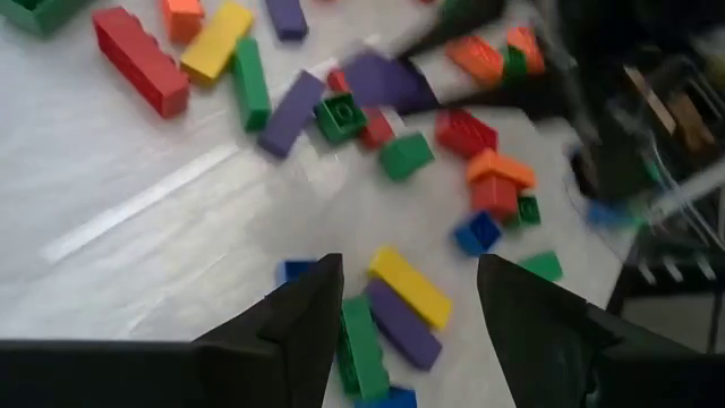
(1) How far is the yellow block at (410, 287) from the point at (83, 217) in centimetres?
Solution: 22
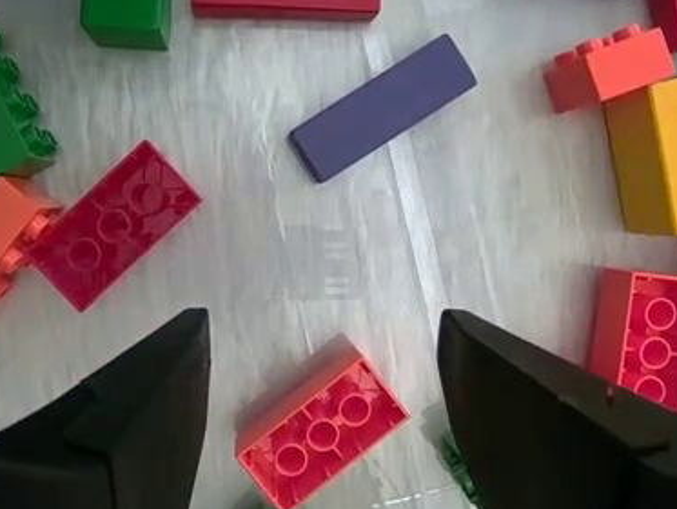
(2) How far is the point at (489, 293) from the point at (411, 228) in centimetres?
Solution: 5
